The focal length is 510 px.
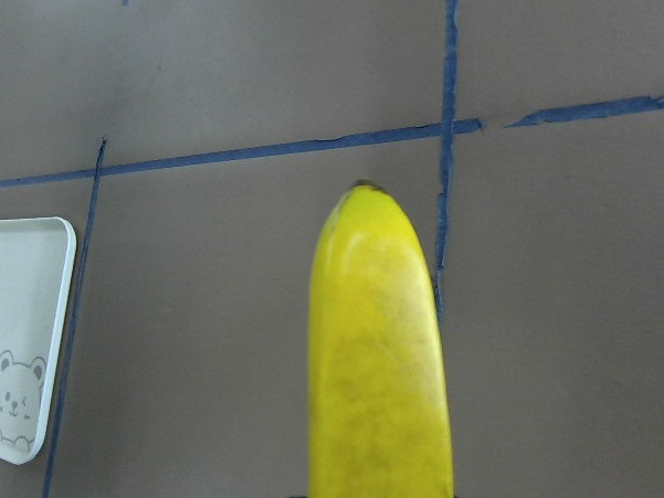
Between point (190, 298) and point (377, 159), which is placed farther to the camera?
point (190, 298)

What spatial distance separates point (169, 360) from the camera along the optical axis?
466mm

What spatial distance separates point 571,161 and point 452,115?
3.53 inches

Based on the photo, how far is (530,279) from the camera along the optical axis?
32.5 centimetres

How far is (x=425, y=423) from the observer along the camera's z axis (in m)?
0.115

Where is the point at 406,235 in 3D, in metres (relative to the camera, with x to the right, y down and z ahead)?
(0.019, -0.003, 0.132)

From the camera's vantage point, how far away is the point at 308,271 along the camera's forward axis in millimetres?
409

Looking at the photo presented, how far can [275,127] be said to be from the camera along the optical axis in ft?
1.485

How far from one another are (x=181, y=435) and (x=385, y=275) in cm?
38.3

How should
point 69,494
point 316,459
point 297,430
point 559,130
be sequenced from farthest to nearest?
point 69,494 → point 297,430 → point 559,130 → point 316,459

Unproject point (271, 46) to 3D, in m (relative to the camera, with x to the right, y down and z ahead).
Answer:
(-0.056, -0.188, 0.474)

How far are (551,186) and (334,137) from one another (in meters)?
0.174

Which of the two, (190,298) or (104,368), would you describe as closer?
(190,298)

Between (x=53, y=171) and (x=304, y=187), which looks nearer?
(x=304, y=187)

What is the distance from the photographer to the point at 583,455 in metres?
0.294

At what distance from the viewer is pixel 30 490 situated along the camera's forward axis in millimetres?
532

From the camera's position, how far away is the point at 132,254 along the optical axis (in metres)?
0.518

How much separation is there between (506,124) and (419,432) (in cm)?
28.6

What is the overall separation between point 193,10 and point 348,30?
8.02 inches

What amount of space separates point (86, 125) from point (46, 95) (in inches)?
4.42

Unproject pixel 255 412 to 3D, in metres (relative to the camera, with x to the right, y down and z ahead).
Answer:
(-0.061, 0.131, 0.409)

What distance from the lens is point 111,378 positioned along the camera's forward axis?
0.501m

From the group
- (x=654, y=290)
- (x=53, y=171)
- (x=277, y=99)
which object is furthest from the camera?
(x=53, y=171)
